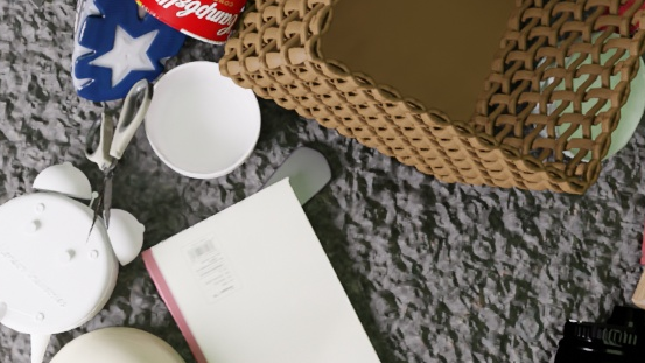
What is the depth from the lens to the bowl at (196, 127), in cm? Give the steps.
Edge pixels: (202, 60), (202, 179)
Real size parallel to the image plane: about 10.8 cm
Size in pixels = 179 - 60 = 119 px
Focal length: about 1070 px
Distance from the camera = focal length * real size / size in pixels = 1070 * 10.8 / 119 = 97.1 cm
